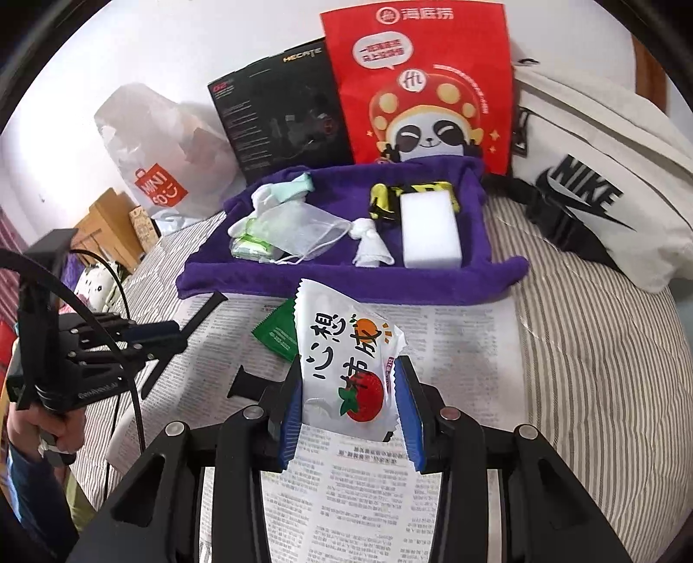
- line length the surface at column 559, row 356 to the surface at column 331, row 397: 191 millimeters.
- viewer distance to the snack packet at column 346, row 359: 109 millimeters.
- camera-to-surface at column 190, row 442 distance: 62 millimeters.
